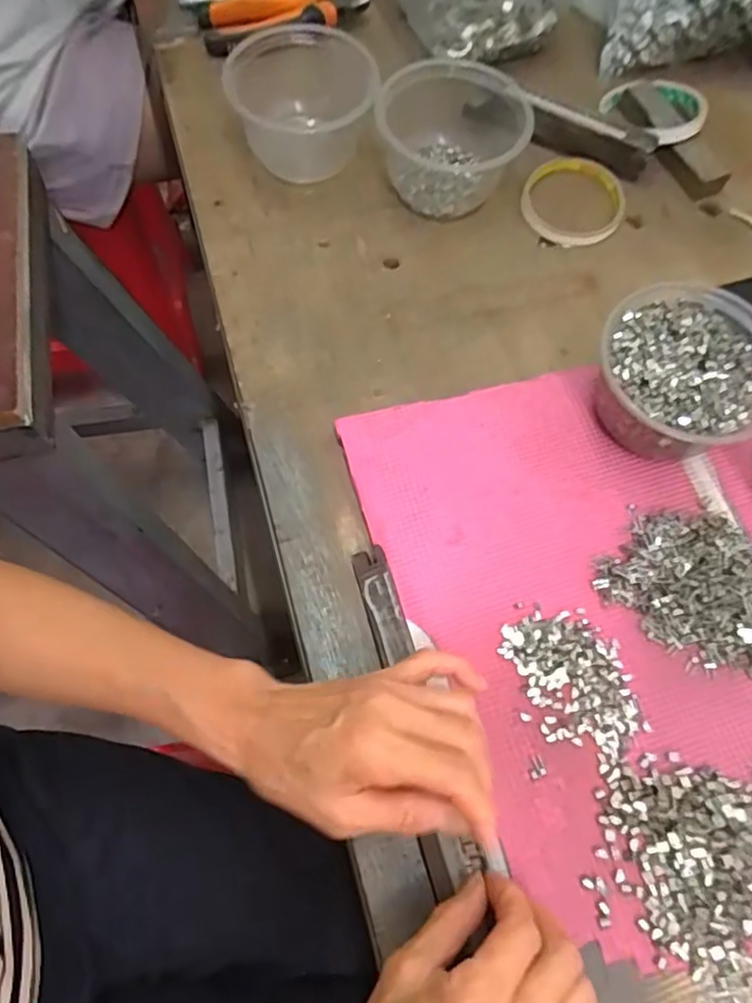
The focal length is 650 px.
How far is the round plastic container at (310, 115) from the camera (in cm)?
52.1
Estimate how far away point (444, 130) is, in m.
0.49
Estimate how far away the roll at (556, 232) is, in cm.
53.2
